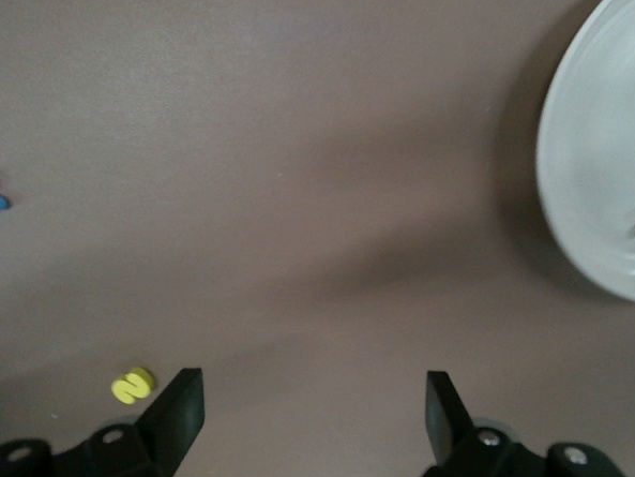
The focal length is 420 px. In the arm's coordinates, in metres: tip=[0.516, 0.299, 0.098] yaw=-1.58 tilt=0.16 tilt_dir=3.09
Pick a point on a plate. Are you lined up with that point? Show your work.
Plate: at (610, 160)
Going straight down, the gripper lands at: (327, 281)
Offset right in the picture ~ 0.165 m
Offset up in the picture ~ 0.075 m
Picture right, in the arm's axes = (cos(yaw), sin(yaw)) = (cos(-1.58), sin(-1.58)) = (-0.009, -1.000)
Picture up, in the arm's axes = (-sin(yaw), cos(yaw)) = (1.000, -0.009)
Move = offset right * picture right + offset up * picture up = 0.165 * (-0.009, -1.000) + 0.075 * (1.000, -0.009) = (0.074, -0.166) m
Goal = tip + move = (0.516, 0.299) + (0.074, -0.166) = (0.590, 0.133) m
Distance to move = sqrt(0.074**2 + (-0.166)**2) = 0.182 m
Lined up (within 0.02 m)? 0.182 >= 0.02, so no
